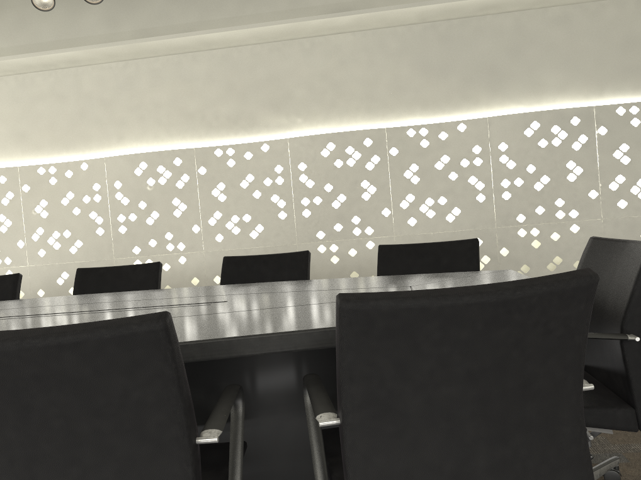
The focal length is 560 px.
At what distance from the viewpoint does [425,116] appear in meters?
3.38

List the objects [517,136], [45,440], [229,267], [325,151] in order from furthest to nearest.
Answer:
[325,151] > [517,136] > [229,267] > [45,440]

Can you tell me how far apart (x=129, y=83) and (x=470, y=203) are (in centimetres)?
228

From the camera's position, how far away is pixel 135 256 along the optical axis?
3577mm

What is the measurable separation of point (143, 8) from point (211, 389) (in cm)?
299

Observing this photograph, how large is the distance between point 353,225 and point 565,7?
5.83 feet

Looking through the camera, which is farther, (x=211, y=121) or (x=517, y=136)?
(x=211, y=121)

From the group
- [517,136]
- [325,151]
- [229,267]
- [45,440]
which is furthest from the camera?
[325,151]

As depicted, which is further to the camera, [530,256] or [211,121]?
[211,121]

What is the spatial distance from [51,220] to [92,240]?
0.31 meters

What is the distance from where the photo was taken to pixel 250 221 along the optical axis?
3.45 m

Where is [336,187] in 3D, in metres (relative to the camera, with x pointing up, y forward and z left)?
(0.32, 3.39, -0.10)

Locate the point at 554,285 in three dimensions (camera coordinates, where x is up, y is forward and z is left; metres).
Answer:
(-0.07, 0.84, -0.35)

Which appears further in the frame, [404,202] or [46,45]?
[46,45]

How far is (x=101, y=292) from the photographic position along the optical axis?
8.46 ft

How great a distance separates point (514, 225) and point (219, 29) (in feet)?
6.78

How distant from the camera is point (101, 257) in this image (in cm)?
358

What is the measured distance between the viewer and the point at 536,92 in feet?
10.8

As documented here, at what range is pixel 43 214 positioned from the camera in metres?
3.70

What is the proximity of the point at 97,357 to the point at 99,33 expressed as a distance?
340 cm

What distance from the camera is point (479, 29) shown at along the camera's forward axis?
10.9 ft

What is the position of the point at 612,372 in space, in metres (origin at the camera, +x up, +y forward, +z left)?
(-0.34, 1.44, -0.75)

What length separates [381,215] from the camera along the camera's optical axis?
11.1 feet
